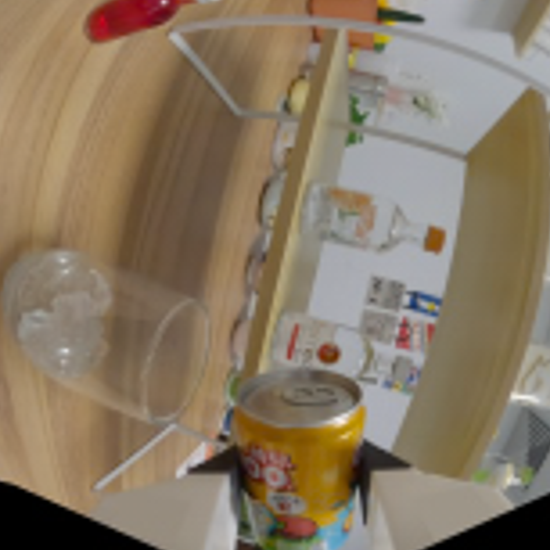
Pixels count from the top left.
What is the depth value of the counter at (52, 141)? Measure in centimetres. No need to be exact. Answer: About 15 centimetres.
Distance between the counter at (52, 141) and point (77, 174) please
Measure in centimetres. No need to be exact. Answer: About 4 centimetres.
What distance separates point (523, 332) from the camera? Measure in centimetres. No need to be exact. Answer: About 15 centimetres.
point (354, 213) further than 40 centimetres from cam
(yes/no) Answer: No.
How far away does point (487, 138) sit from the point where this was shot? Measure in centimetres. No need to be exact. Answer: About 26 centimetres.
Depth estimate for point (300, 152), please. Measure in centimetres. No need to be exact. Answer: About 18 centimetres.
